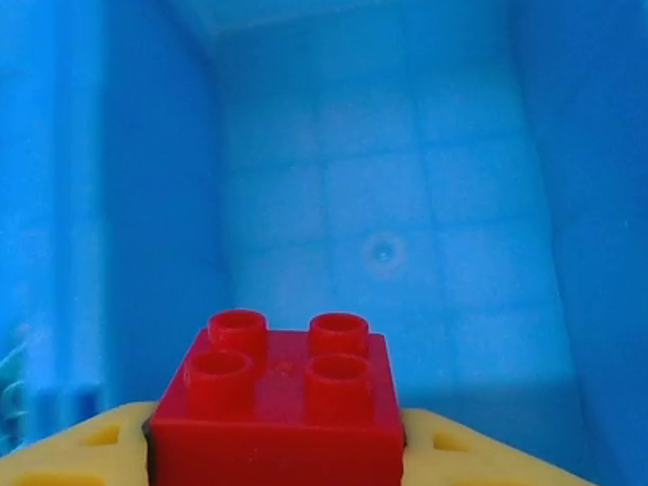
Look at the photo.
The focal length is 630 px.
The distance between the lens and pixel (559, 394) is 232mm.
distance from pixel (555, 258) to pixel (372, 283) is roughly 68mm
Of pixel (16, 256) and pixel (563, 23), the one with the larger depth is pixel (16, 256).
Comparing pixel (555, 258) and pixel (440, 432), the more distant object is pixel (555, 258).
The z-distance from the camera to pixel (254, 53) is 270mm.
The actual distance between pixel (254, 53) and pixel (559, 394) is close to 183mm.
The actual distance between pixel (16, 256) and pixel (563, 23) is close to 235mm.
